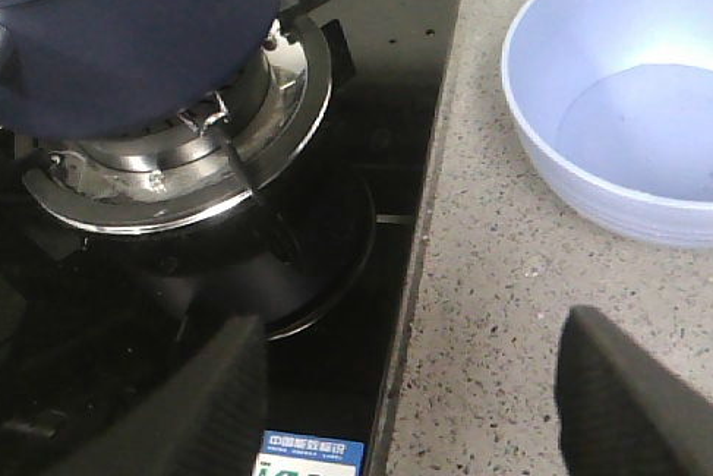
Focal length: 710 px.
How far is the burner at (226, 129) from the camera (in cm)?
36.4
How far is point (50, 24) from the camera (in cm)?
26.1
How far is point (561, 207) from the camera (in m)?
0.338
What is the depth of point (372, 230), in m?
0.339
